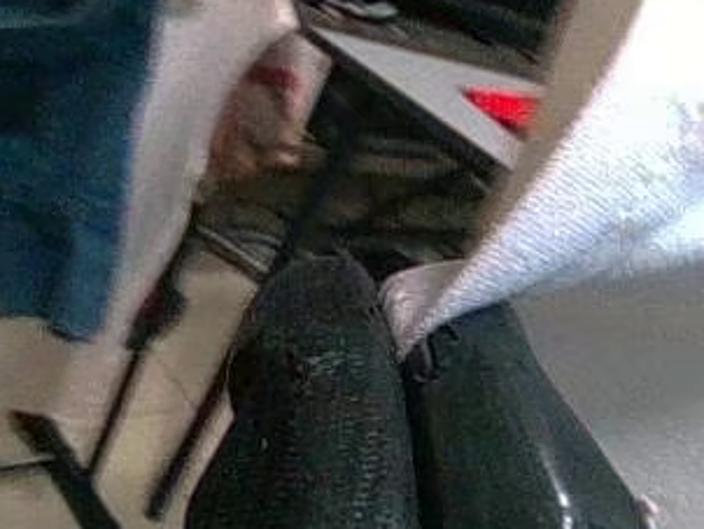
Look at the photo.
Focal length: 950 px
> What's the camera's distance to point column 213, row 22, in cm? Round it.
approx. 82 cm
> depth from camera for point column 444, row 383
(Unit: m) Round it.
approx. 0.07 m
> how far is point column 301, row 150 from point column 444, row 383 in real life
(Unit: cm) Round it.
approx. 80 cm
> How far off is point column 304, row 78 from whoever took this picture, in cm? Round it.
approx. 84 cm
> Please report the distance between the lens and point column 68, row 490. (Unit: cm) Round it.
approx. 116 cm
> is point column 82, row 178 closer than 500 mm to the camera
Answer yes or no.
no
